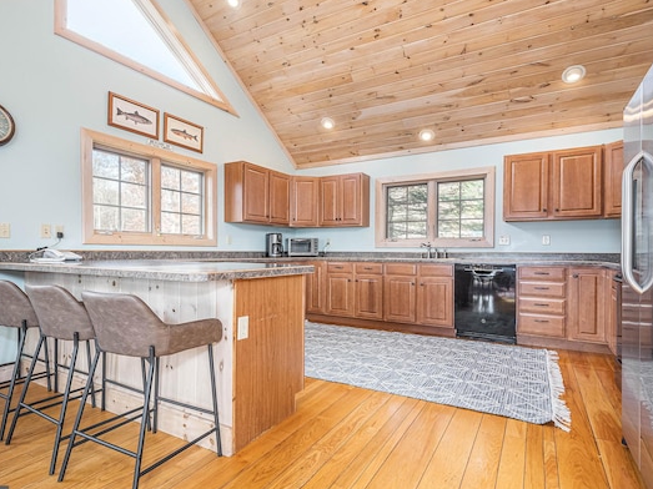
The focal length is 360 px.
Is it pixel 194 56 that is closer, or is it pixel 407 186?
pixel 194 56

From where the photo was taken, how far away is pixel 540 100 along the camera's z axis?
4.04m

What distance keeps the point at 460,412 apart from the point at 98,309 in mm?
2078

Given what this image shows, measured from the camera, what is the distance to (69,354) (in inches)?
98.5

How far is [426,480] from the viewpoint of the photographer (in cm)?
157

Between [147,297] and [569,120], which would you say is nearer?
[147,297]

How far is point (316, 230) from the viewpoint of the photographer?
19.2 feet

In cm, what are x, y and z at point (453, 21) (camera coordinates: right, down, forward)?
(123, -216, 354)

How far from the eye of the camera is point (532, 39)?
3498mm

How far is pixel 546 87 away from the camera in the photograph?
390 centimetres

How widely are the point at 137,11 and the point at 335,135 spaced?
2721 millimetres

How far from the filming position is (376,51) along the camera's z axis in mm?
4050

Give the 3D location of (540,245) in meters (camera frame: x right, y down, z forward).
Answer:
(2.54, 0.01, 4.35)

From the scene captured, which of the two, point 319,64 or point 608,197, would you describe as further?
point 319,64

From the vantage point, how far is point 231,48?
4.52 meters

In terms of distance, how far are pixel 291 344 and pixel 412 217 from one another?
3484 millimetres

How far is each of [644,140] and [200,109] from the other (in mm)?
4137

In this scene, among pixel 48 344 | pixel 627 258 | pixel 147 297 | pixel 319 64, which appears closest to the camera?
pixel 627 258

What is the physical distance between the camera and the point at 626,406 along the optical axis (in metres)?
1.76

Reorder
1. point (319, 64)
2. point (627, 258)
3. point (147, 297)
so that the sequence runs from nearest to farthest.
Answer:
1. point (627, 258)
2. point (147, 297)
3. point (319, 64)

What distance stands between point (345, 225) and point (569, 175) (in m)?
2.77

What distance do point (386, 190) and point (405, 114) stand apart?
1.13 meters

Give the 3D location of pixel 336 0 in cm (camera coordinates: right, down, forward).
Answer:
(10, -247, 369)
